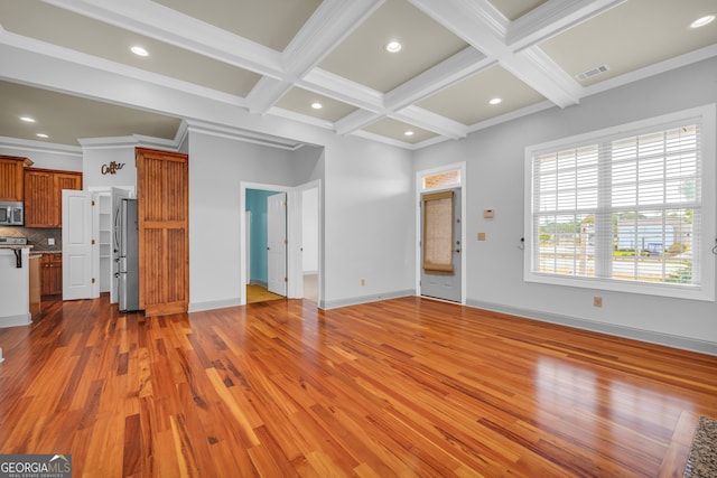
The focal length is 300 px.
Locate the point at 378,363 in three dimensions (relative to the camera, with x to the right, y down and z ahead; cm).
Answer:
(19, 118, 288)

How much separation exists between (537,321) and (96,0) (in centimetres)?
572

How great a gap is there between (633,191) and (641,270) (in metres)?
0.91

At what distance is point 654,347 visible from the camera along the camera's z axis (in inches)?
128

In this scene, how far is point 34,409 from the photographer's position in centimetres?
206

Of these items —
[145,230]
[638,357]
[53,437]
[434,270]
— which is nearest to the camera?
[53,437]

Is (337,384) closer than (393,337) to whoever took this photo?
Yes

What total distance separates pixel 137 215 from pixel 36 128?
8.53 ft

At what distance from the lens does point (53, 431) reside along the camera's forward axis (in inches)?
71.7

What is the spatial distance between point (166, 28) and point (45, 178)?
5.63 metres

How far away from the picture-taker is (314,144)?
500cm

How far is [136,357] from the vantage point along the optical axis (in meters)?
2.96

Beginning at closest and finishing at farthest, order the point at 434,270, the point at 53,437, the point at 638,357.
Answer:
the point at 53,437 < the point at 638,357 < the point at 434,270

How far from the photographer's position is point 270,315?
4617 mm

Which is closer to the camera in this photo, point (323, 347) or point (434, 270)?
point (323, 347)

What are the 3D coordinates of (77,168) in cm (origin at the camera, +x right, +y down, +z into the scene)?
(-605, -152, 657)

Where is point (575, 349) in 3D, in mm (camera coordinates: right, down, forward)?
(2276, 1164, 3201)

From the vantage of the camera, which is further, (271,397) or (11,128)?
(11,128)

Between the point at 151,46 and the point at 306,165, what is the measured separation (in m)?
2.81

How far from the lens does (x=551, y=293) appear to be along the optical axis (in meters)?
4.18

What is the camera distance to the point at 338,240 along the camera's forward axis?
5.21 metres

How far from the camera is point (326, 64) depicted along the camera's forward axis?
10.9 feet

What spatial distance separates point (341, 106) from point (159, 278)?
3700 millimetres
